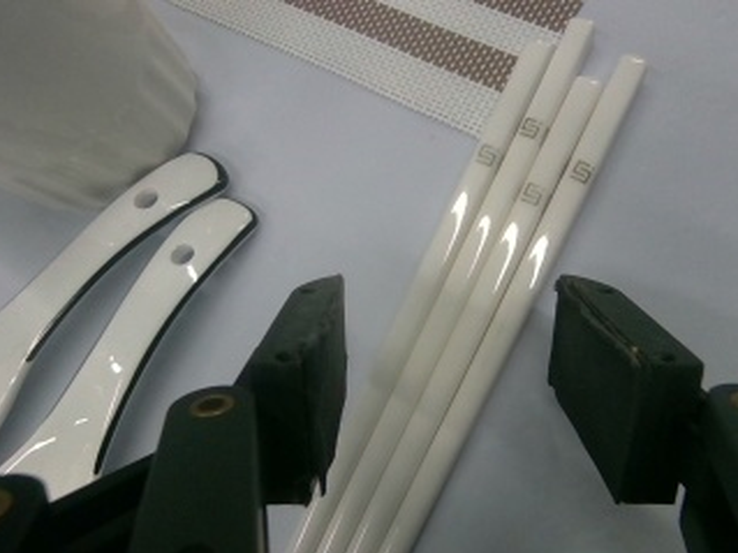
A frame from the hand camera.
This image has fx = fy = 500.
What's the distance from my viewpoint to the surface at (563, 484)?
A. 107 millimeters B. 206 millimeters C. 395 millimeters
A. 107 millimeters
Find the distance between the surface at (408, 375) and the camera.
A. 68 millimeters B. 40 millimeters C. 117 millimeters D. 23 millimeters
C. 117 millimeters
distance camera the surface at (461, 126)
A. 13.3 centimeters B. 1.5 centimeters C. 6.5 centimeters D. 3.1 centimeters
A. 13.3 centimeters
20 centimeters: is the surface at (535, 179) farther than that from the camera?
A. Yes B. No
B. No
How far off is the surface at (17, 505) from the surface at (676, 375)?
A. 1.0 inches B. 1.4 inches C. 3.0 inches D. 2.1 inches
C. 3.0 inches
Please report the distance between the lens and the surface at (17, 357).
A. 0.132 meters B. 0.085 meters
A. 0.132 meters
